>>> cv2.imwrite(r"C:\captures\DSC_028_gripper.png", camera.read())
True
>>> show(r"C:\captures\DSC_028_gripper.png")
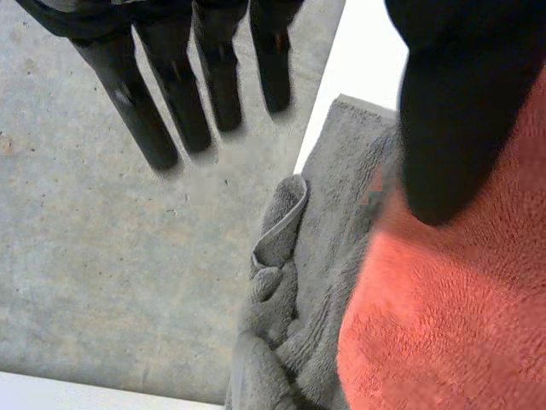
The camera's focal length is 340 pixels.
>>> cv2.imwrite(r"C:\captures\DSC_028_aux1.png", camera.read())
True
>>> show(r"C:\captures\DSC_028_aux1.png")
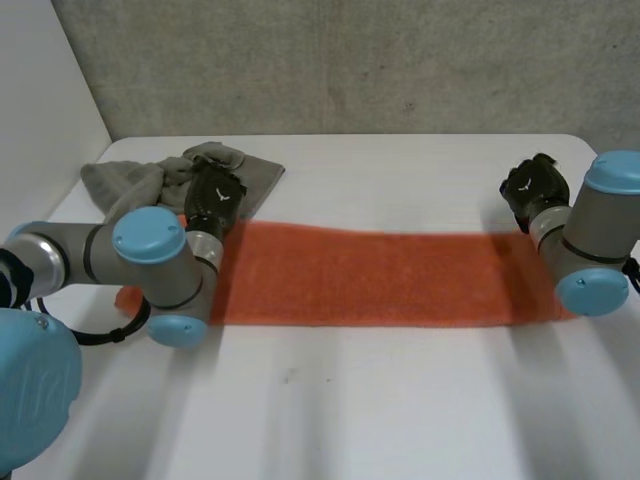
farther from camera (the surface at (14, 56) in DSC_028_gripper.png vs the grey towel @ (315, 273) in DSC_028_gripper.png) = surface at (14, 56) in DSC_028_gripper.png
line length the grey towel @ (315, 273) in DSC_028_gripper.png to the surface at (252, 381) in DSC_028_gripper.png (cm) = 11.3
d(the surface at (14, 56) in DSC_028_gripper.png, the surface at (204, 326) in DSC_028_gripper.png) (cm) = 47.9
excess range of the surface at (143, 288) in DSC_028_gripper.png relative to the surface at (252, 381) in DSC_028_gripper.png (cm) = 30.8
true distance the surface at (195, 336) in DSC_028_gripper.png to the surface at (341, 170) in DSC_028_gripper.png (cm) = 40.0
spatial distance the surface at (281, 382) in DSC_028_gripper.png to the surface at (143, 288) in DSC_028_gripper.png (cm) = 38.0
